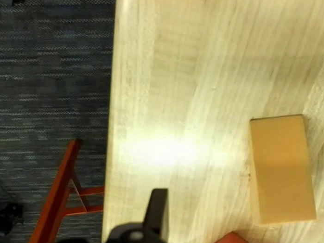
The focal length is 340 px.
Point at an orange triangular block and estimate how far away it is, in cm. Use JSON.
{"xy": [285, 172], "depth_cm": 23.2}
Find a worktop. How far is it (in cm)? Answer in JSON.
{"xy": [200, 66], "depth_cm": 22.0}
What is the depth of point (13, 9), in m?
1.034
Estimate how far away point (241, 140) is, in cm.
25.2
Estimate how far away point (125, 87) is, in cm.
22.7
